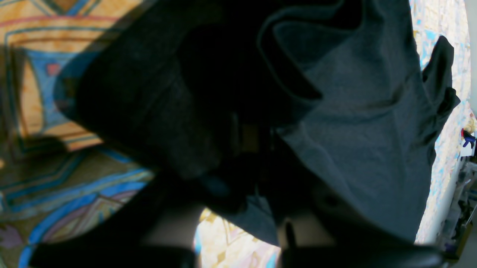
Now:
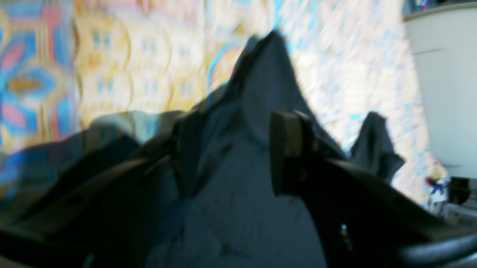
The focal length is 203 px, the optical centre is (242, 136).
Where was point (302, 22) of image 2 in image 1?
out of view
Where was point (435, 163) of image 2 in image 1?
[470, 116]
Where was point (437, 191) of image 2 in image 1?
[468, 144]
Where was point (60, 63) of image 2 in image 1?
out of view
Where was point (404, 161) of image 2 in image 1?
[458, 102]
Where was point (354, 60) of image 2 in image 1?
out of view
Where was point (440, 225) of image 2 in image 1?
on the gripper
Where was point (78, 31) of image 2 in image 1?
out of view
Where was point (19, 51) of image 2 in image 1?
out of view
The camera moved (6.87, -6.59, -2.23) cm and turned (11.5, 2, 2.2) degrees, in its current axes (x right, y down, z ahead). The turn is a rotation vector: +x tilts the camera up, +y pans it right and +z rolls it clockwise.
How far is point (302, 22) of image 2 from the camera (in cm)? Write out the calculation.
Match in image 1: out of view, so can't triangulate
Estimated depth ≈ 26.1 cm
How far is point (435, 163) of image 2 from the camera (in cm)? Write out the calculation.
Match in image 1: (470, 116)
Lens distortion: too large to triangulate
Estimated depth ≈ 81.3 cm
